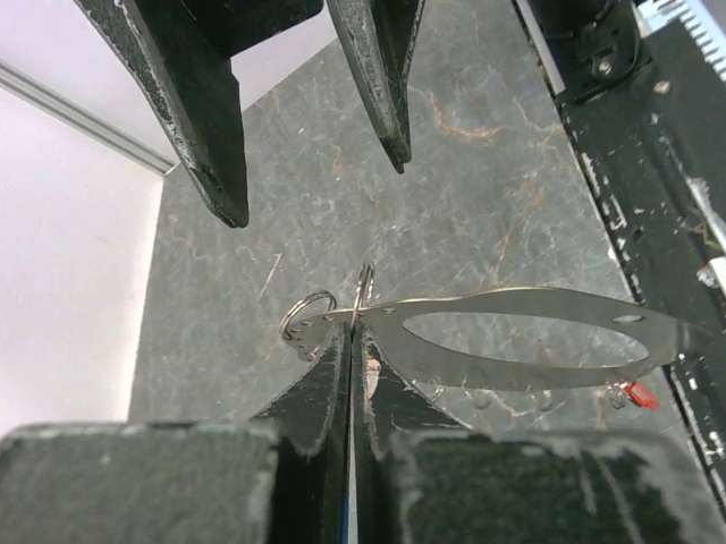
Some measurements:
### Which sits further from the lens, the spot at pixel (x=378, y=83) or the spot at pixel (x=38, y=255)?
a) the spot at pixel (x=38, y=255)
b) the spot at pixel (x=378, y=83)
a

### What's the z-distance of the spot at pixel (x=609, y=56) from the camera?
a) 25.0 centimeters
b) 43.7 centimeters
b

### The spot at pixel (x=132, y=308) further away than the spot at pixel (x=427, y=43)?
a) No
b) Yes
b

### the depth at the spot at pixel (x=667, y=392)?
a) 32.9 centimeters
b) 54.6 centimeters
a

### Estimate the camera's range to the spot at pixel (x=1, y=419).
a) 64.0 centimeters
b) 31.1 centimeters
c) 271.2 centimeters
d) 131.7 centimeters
a

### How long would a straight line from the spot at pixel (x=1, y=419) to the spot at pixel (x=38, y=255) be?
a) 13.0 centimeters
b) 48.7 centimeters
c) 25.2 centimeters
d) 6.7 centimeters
c

